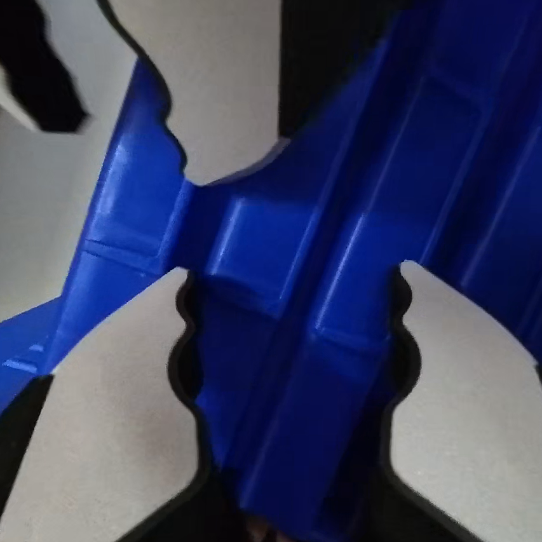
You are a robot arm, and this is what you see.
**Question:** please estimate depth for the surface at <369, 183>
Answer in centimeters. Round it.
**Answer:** The depth is 15 cm.

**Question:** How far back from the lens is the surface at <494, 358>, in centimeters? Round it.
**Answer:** Approximately 9 cm.

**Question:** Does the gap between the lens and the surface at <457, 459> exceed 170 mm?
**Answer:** No.

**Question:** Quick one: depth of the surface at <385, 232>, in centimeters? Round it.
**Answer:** It's roughly 15 cm from the lens.

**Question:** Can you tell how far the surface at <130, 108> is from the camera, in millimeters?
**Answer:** Its depth is about 140 mm.

